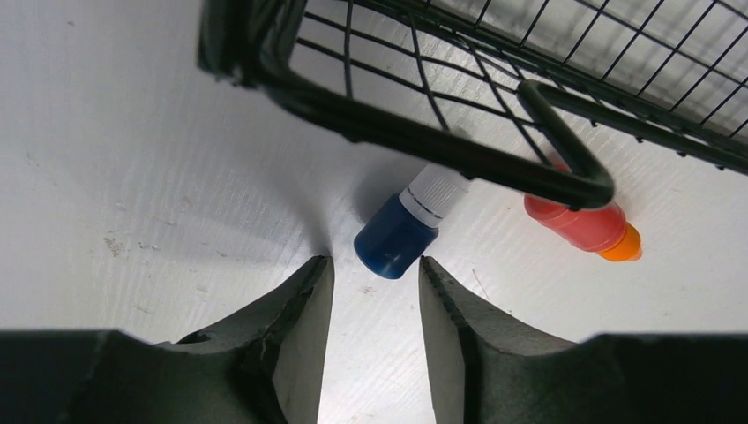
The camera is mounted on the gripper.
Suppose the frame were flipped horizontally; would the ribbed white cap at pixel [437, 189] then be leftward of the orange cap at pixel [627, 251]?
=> No.
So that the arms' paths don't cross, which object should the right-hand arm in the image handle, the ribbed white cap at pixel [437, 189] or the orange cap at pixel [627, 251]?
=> The orange cap.
